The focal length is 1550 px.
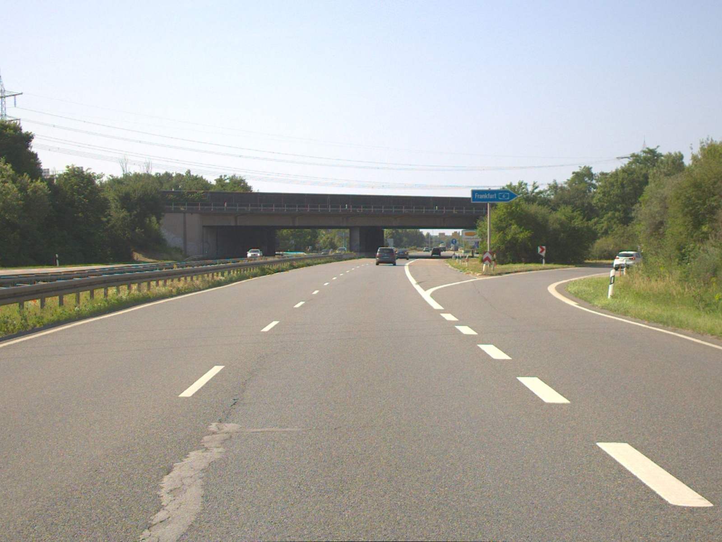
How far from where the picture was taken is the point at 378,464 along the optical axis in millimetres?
10936

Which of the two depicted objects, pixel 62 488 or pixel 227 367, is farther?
pixel 227 367

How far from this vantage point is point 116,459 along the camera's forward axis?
11.1m

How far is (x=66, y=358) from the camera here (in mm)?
20597

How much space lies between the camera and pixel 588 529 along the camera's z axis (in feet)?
28.0

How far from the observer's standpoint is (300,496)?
950 centimetres

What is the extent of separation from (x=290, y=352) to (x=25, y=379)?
17.5ft

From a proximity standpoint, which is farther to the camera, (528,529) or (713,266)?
(713,266)

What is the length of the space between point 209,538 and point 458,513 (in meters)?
1.63

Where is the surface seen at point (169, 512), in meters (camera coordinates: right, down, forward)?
(-1.11, 1.39, 8.96)

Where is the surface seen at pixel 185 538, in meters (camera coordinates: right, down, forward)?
(-0.92, 1.39, 8.10)

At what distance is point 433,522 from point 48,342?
16.1m

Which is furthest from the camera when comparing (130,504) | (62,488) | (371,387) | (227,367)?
(227,367)

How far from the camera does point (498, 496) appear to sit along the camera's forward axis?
31.6 feet

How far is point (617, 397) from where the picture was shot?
16443 millimetres

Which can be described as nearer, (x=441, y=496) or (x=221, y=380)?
(x=441, y=496)

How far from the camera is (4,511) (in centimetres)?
891

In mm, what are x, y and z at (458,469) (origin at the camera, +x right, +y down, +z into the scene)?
(683, 1385, 10884)

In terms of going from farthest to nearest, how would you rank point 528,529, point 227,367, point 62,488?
point 227,367 > point 62,488 > point 528,529

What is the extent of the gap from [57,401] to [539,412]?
15.3 feet

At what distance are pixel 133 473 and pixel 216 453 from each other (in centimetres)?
123

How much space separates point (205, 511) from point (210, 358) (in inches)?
471

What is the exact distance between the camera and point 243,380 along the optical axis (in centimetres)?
1768
